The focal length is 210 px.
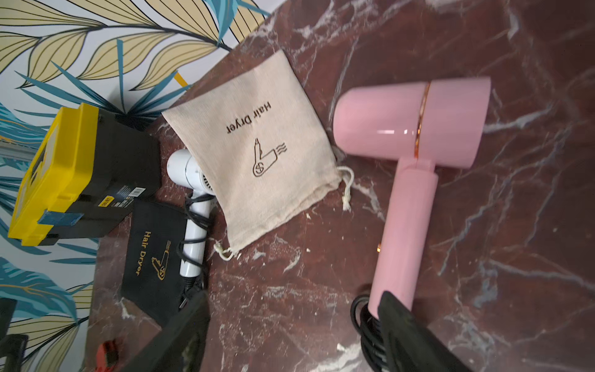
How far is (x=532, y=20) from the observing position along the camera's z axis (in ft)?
0.624

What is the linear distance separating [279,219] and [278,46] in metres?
0.287

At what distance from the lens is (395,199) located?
187 mm

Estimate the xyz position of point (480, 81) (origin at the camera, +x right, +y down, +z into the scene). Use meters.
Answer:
(0.139, -0.070, 0.154)

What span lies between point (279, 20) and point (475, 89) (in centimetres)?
35.0

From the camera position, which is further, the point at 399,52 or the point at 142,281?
the point at 142,281

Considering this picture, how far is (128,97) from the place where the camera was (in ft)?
1.770

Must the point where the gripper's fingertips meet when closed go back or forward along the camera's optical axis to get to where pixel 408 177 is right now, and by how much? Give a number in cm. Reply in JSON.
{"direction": "forward", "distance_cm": 8.7}

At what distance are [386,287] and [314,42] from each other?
33.0cm

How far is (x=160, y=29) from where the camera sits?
418 mm

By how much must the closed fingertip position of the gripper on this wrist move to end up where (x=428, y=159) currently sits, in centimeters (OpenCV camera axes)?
(11.5, -6.9, 8.2)

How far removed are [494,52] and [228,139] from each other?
332 mm

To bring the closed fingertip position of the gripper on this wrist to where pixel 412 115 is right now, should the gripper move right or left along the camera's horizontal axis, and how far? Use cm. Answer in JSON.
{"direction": "right", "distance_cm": 9.7}

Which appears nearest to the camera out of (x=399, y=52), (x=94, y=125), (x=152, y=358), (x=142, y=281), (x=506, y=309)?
(x=152, y=358)

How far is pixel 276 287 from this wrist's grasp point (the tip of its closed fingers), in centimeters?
20.8

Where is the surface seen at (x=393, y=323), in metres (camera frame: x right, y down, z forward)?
(0.040, 0.051, 0.081)

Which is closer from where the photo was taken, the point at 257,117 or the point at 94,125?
the point at 257,117

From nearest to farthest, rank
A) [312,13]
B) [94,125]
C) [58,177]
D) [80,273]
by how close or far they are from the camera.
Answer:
[312,13] → [58,177] → [94,125] → [80,273]

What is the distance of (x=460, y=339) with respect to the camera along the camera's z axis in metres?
0.178

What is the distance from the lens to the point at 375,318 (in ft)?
0.620

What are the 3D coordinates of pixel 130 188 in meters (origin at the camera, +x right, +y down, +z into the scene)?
(-0.356, 0.011, 0.461)

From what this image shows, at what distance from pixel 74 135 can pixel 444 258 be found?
0.606 m

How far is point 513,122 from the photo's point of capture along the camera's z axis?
18.5 cm

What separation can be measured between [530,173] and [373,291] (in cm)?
16.0

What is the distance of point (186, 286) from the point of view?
1.161ft

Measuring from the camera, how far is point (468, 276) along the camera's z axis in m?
0.183
